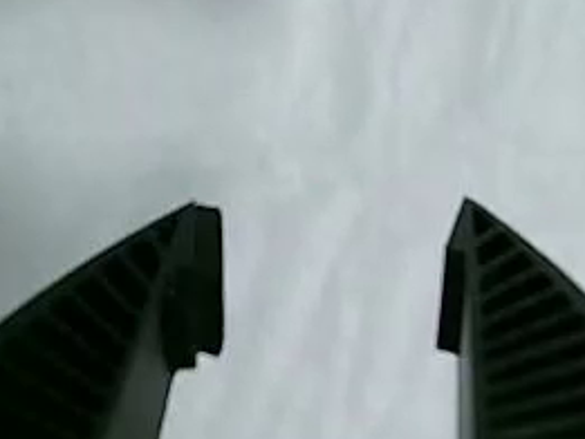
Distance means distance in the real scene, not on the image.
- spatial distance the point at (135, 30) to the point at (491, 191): 2.5in
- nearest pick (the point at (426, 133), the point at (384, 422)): the point at (426, 133)
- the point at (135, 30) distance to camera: 6.1in
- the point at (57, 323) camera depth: 4.1in
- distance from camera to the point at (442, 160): 6.6in
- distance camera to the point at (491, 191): 6.7in
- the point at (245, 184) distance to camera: 6.6in
